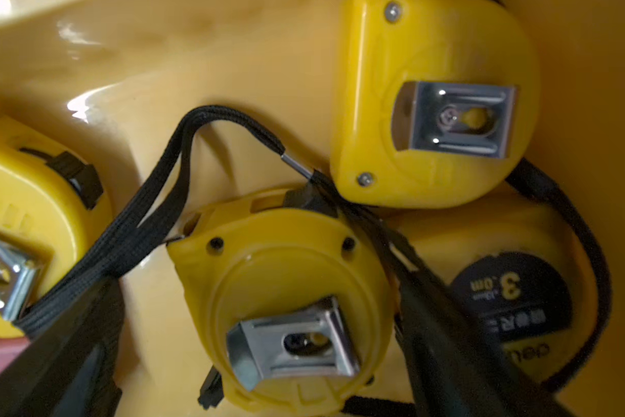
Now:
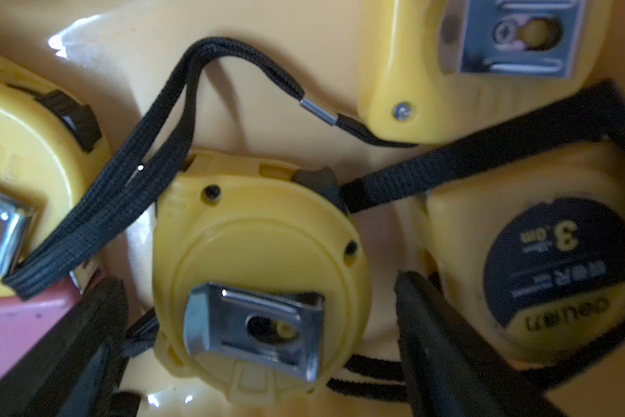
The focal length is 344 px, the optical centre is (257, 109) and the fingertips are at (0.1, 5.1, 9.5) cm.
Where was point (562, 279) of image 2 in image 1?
[507, 325]
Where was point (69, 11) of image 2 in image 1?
[78, 83]
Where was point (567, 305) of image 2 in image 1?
[512, 348]
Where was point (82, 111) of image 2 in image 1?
[87, 171]
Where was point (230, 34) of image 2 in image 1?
[219, 102]
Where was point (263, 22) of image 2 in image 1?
[249, 91]
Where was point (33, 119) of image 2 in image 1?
[44, 183]
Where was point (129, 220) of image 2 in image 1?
[127, 267]
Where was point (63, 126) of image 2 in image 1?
[70, 188]
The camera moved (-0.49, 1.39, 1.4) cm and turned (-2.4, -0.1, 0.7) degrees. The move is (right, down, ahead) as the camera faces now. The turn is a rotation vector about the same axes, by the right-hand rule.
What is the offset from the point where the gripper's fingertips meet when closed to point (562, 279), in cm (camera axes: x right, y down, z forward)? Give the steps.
In image 1: (507, 325)
Lens distortion: small
Without the rotation = (507, 325) rotated by (2.4, 0.1, -0.7) degrees = (504, 303)
Disparity in x = 504 - 562 = -58 px
Pixels from centre = 504 - 257 = 247 px
Depth = (focal length × move right - pixels from centre × move ahead) / disparity = (344 × (-0.49) - 247 × 1.4) / (-58) = (-168.56 - 345.8) / (-58) = -514.36 / (-58) = 8.9 cm
Right of the camera ≈ 7.9 cm
Down from the camera ≈ 4.1 cm
From the fingertips = (right, down, depth) - fingertips = (7.9, 4.1, 8.9) - (0.1, 5.1, 9.5) = (7.8, -1.0, -0.6) cm
Would closing now pinch that exact spot? no
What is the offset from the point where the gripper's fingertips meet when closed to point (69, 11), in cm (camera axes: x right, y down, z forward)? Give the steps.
In image 1: (78, 83)
Lens distortion: small
Without the rotation = (78, 83) rotated by (2.4, 0.1, -0.7) degrees = (78, 71)
Disparity in y = 71 - 11 = 60 px
Pixels from centre = 71 - 109 = -38 px
Depth = (focal length × move down - pixels from centre × move ahead) / disparity = (344 × 1.39 - (-38) × 1.4) / 60 = (478.16 - (-53.2)) / 60 = 531.36 / 60 = 8.9 cm
Right of the camera = (x - centre x) × depth / focal length = (69 - 257) × 8.9 / 344 = -4.9 cm
Down from the camera = (y - centre y) × depth / focal length = (11 - 109) × 8.9 / 344 = -2.5 cm
From the fingertips = (right, down, depth) - fingertips = (-4.9, -2.5, 8.9) - (0.1, 5.1, 9.5) = (-5.0, -7.6, -0.6) cm
Would closing now pinch that exact spot? no
